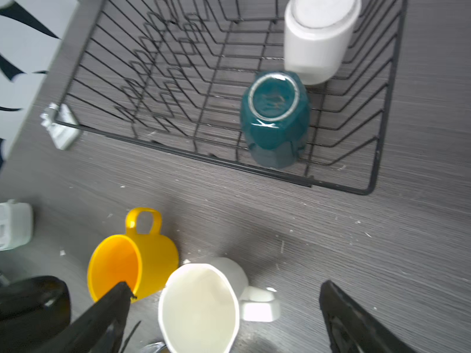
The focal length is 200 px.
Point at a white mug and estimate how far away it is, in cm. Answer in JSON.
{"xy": [317, 46], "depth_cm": 23.5}
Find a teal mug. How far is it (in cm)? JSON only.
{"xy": [275, 121], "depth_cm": 18.5}
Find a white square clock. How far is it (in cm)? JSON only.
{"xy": [6, 226], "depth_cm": 41.2}
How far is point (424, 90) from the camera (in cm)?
27.7
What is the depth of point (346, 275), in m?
0.255
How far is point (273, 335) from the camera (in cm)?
26.3
